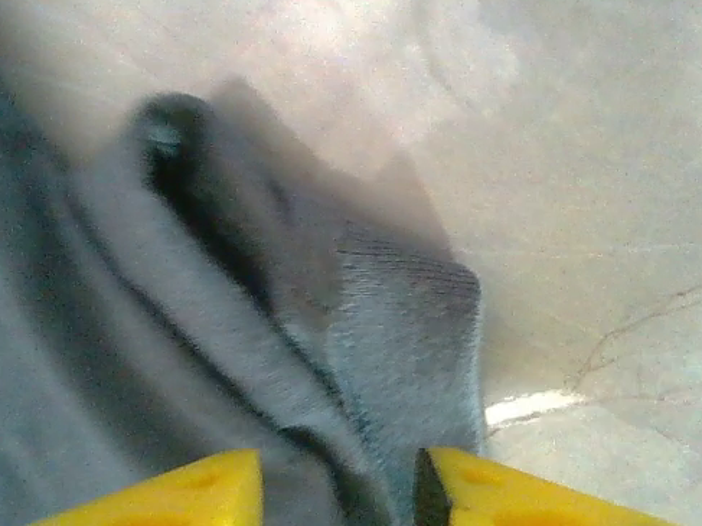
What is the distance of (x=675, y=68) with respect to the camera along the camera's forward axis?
0.252 feet

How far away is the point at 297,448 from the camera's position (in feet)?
0.34

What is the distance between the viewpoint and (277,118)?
3.84 inches

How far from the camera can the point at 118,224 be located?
0.10 m

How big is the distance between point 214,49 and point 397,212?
0.138 feet

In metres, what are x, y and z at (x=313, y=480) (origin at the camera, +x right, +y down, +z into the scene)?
(-0.007, 0.041, 0.105)

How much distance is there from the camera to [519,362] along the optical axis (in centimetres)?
10.2

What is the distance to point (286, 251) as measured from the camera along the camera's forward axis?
0.10 meters

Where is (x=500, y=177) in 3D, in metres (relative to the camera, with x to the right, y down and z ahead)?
(0.023, -0.013, 0.090)

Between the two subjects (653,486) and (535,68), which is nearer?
(535,68)

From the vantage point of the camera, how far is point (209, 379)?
107mm

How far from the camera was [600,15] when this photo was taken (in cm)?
7.7

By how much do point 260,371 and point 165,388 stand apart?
0.082ft

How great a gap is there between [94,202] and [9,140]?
26 millimetres

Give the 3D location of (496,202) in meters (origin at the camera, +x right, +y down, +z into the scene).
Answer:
(0.023, -0.010, 0.092)

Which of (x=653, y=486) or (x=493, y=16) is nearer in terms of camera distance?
(x=493, y=16)

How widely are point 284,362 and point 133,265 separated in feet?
0.11

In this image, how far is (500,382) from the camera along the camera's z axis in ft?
0.34

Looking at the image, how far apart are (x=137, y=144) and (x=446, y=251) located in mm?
56

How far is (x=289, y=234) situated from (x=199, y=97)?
3.0 centimetres
